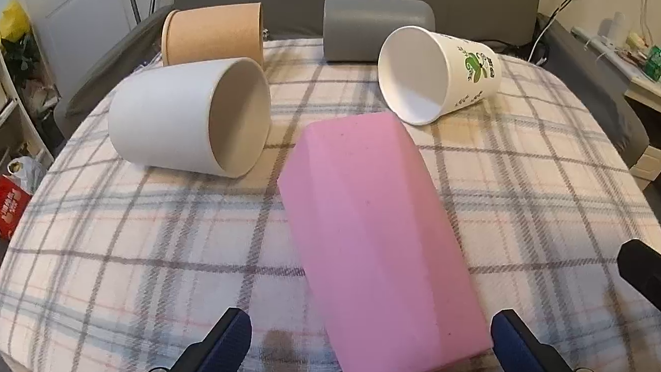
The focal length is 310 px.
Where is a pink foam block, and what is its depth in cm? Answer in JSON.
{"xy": [376, 233], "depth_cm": 10.4}
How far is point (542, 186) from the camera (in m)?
0.19
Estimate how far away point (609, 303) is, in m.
0.14
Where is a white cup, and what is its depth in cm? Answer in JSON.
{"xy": [187, 116], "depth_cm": 12.8}
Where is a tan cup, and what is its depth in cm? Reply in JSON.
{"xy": [213, 32], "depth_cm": 19.6}
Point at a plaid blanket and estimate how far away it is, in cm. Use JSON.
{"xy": [532, 163], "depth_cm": 20.2}
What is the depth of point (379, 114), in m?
0.12
